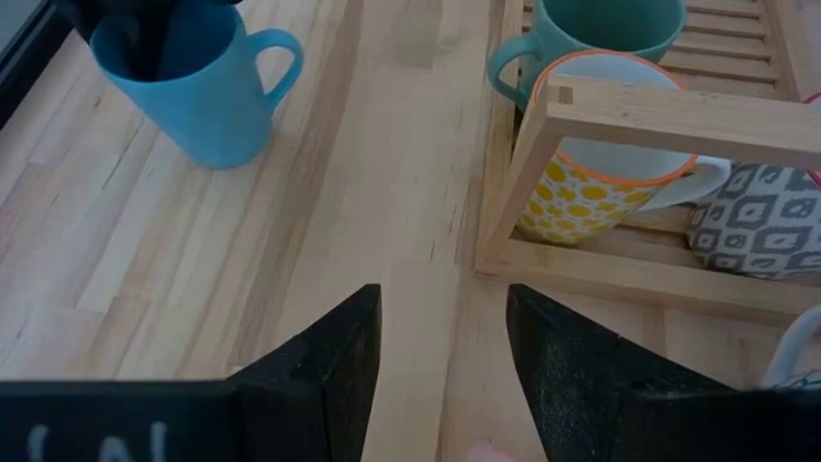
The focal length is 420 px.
With the origin at the grey-patterned mug at (753, 226) and x increasing to the left in the image, is the yellow-dotted mug at (608, 180)'s x coordinate negative or positive?
positive

If the yellow-dotted mug at (608, 180) were shoved straight away from the grey-patterned mug at (753, 226), which way would it slide in the camera's view, left or right?
left

